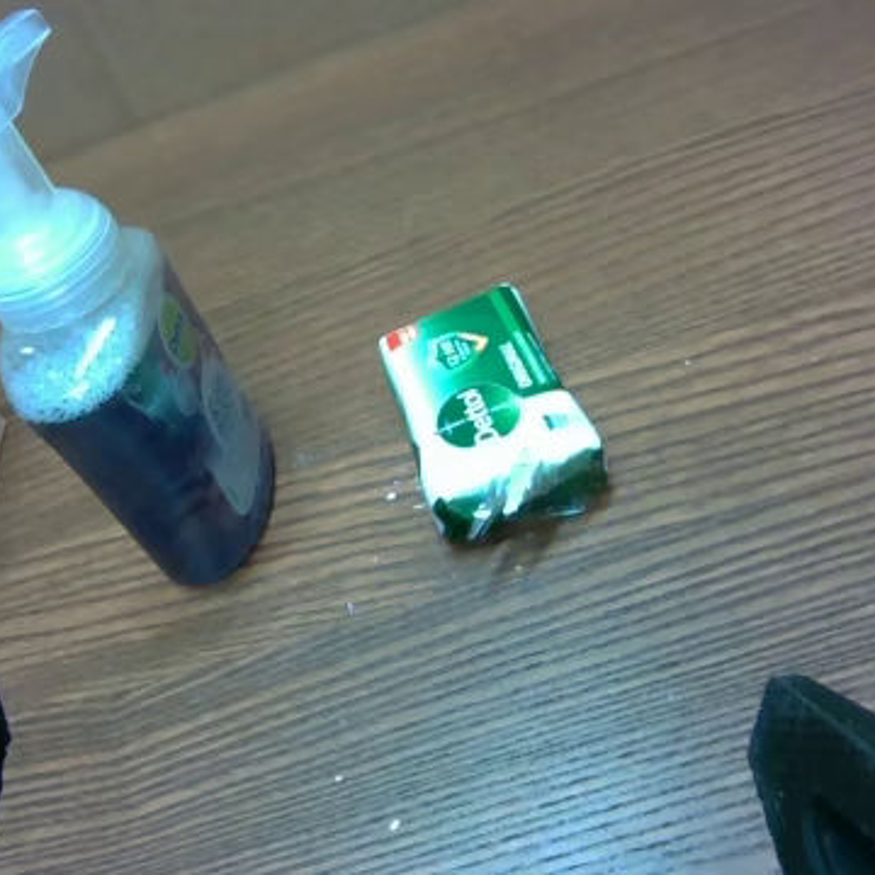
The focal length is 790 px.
left/right shift for the bottle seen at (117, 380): left by 7 cm
fingers to the bottle forward along the gripper's pointing direction: 13 cm
